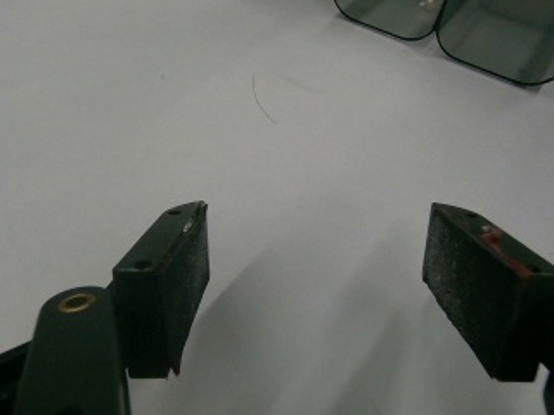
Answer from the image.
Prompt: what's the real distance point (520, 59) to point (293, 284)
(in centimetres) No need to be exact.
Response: Roughly 17 centimetres.

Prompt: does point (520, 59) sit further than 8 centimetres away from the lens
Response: Yes.

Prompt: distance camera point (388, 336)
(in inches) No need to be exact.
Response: Roughly 4 inches.

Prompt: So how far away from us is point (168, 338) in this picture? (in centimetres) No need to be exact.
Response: Roughly 7 centimetres.

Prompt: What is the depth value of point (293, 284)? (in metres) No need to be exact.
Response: Roughly 0.12 metres.

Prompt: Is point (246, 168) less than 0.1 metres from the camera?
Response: No.

